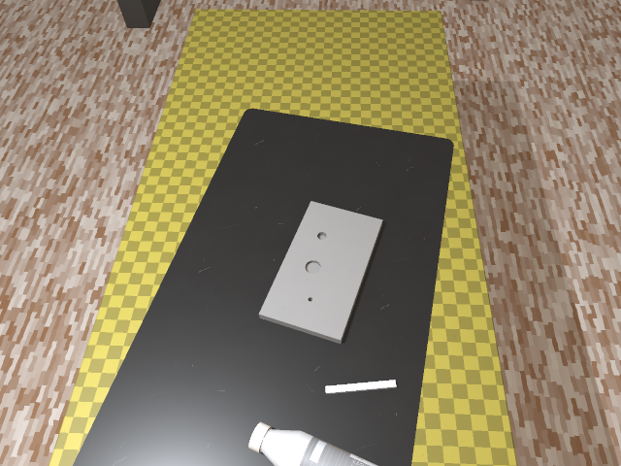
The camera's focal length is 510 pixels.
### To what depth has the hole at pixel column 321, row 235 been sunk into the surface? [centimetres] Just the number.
0.8

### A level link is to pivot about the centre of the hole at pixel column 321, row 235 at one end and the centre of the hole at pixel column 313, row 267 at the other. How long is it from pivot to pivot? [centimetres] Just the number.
5.4

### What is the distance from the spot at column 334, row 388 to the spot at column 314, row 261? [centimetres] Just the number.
18.1

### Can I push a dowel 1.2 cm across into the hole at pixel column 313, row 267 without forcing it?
yes

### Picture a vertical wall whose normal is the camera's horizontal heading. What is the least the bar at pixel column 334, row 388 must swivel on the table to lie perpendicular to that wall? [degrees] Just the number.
89

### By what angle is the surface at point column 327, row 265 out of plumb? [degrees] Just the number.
90

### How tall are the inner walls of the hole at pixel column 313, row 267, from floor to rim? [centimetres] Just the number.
0.6

